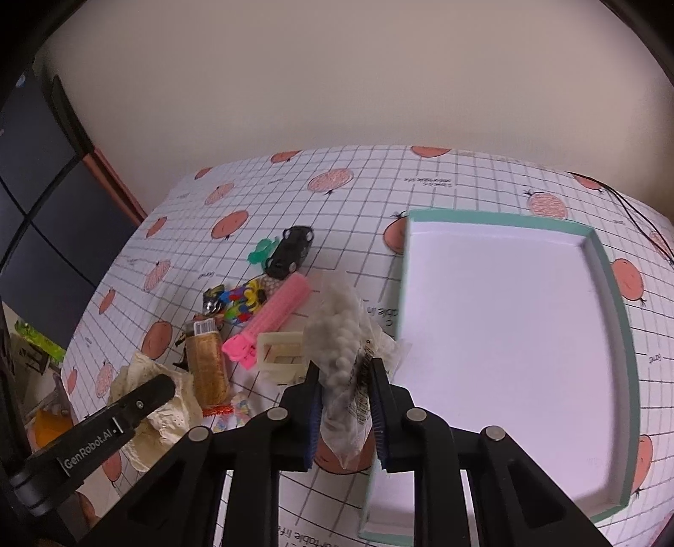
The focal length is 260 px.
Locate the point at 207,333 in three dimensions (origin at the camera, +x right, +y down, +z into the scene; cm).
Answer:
(-13.3, 6.0, 23.9)

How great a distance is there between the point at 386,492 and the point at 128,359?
0.44 metres

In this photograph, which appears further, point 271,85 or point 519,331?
point 271,85

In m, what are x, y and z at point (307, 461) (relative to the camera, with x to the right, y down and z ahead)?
(-0.009, 0.054, 0.061)

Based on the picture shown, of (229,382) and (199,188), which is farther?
(199,188)

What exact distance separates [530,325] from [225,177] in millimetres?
679

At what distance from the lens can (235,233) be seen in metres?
0.40

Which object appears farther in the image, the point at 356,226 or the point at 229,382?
the point at 356,226

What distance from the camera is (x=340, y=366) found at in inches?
4.04

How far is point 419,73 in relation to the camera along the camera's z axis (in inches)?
13.18

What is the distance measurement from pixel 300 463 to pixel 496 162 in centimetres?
44.4

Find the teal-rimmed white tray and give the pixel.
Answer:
[610,285]

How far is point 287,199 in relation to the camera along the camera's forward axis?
0.40m

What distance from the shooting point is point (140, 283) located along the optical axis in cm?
44.6

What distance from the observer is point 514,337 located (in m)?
0.18

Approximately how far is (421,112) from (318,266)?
0.35 metres

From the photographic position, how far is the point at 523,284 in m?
0.20

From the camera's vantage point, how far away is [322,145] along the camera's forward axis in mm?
523
